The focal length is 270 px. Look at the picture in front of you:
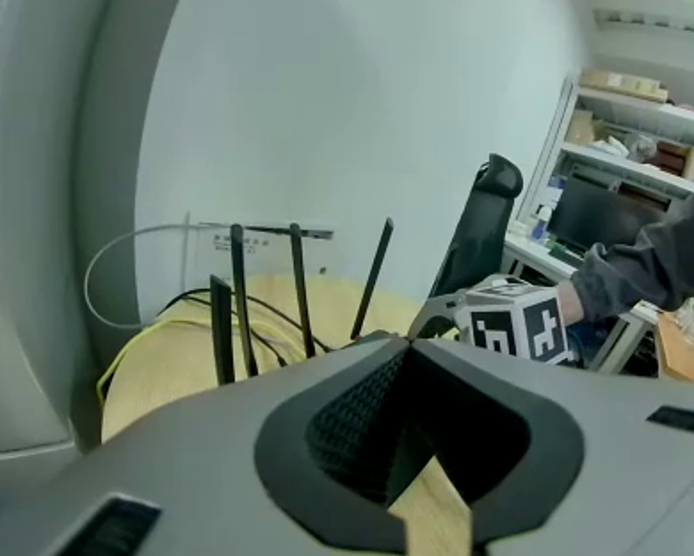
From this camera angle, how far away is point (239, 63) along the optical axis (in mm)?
357

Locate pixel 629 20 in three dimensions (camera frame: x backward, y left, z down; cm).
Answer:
(-78.6, -246.2, -218.4)

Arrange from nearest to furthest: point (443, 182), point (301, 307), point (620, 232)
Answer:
1. point (301, 307)
2. point (443, 182)
3. point (620, 232)

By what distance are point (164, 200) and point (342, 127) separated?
0.371 metres

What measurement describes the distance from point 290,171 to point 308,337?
335mm

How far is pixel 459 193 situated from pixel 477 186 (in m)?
0.218

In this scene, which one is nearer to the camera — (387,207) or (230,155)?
(230,155)

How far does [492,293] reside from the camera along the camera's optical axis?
227 mm

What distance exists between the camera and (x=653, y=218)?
2.676 ft

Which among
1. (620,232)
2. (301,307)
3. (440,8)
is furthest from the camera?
(620,232)

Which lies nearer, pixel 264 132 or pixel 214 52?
pixel 214 52

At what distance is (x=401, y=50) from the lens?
44.6 centimetres

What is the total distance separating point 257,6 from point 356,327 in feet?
1.806

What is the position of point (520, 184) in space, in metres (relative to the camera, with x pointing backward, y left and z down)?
(-1.059, -0.835, -0.425)

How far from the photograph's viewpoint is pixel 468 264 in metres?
1.123

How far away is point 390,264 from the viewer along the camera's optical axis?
832mm

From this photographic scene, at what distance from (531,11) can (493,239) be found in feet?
3.381

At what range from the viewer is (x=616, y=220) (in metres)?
0.998

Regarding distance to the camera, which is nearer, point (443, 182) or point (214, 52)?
point (214, 52)

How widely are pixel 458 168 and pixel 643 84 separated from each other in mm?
1614

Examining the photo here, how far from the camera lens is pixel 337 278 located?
2.128 feet

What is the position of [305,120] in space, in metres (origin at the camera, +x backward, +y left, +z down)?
(-0.466, 0.094, -0.297)

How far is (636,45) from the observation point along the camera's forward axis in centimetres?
85.3
